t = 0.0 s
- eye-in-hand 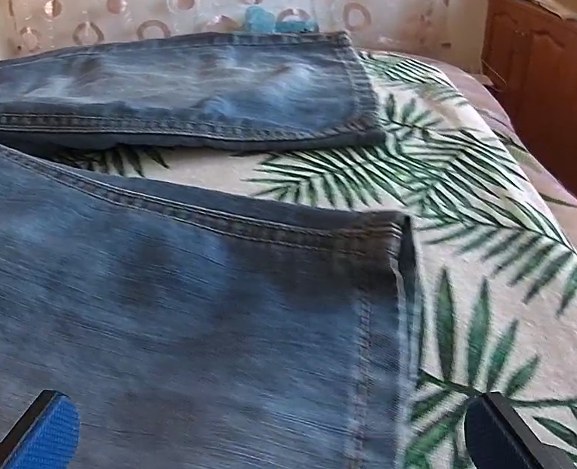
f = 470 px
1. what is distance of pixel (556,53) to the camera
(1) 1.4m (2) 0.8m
1
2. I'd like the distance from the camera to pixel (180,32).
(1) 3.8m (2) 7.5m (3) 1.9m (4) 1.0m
3
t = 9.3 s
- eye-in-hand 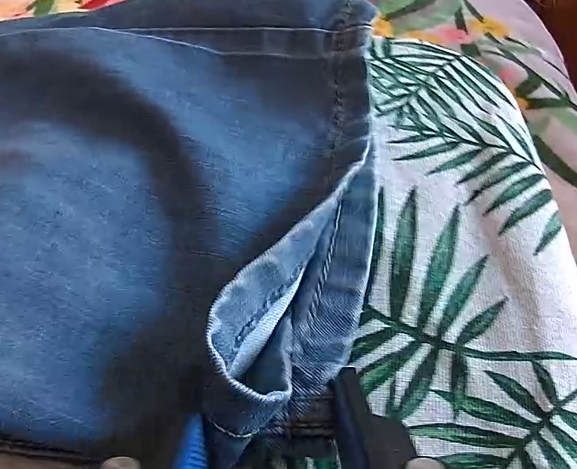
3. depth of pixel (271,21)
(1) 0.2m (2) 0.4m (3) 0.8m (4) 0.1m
1
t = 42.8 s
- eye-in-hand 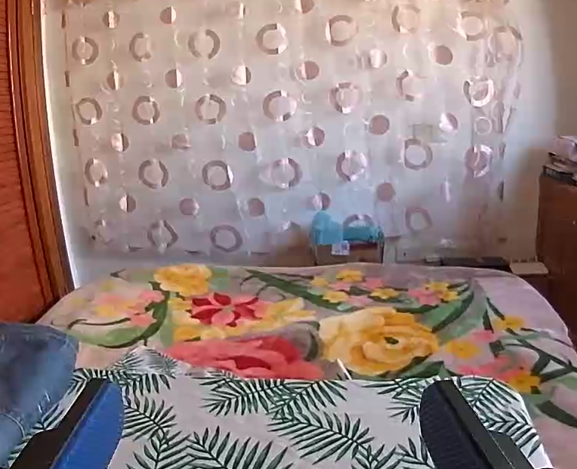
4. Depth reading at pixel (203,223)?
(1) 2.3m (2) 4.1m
1
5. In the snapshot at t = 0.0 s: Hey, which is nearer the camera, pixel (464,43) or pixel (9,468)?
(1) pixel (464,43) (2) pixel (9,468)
2
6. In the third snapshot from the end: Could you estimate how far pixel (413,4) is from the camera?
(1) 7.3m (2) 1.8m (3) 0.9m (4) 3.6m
2
